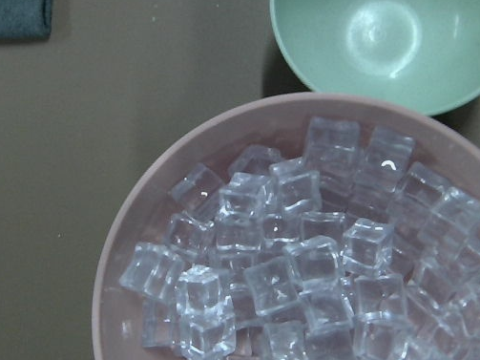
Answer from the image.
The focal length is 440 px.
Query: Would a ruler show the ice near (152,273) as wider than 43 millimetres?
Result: No
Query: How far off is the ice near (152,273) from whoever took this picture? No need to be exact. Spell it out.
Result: Two hundred thirty millimetres
